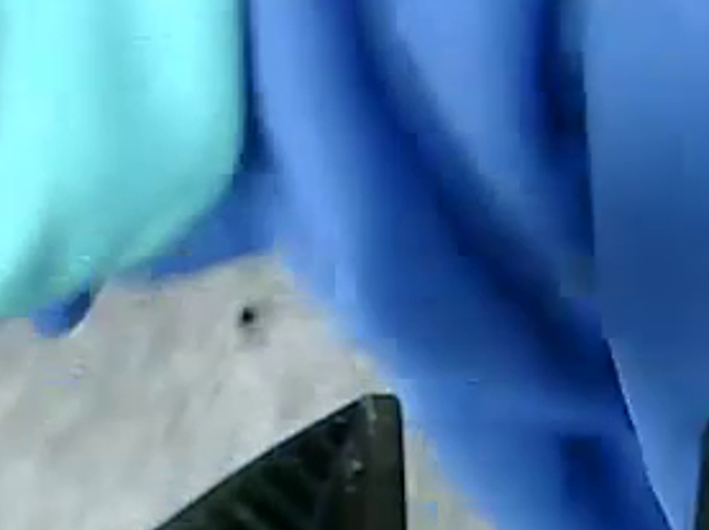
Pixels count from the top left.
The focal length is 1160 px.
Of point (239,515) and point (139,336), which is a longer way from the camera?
Point (139,336).
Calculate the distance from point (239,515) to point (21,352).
0.068 metres.
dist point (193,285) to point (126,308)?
0.010 metres.
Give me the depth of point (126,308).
0.162 metres.
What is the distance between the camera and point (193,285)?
0.159 metres.
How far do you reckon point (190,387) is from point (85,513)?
0.028 metres.
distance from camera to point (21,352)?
0.166 metres.
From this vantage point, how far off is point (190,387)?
0.167 metres.
